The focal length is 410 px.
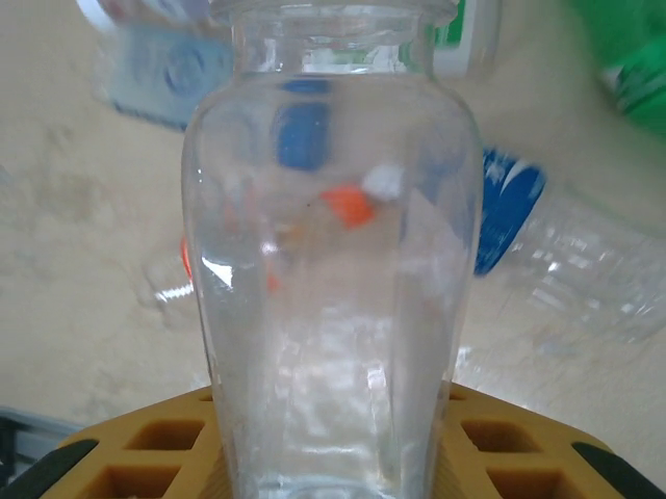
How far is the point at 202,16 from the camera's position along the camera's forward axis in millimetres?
283

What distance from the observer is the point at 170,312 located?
323mm

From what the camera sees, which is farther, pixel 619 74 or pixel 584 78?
pixel 584 78

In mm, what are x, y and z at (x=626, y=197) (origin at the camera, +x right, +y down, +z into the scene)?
(168, -28, 230)

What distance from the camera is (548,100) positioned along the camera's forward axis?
239 millimetres

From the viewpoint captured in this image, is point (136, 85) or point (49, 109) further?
point (49, 109)

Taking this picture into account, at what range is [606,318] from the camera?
9.28 inches

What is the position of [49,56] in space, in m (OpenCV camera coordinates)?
(-0.240, -0.162, 0.346)

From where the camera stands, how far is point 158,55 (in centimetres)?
25.3

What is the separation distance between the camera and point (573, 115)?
236 mm

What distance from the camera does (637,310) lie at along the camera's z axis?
231 millimetres

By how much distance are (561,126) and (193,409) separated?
0.250 meters

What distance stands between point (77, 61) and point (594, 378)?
44.5 cm

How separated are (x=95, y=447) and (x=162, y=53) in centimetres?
25.1

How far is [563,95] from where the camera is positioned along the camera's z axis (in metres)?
0.237

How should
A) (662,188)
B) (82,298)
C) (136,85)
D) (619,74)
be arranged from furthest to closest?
(82,298) > (136,85) > (662,188) > (619,74)

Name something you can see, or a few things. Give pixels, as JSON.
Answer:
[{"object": "clear bottle", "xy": [333, 208]}]

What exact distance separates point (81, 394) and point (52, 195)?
0.175 metres
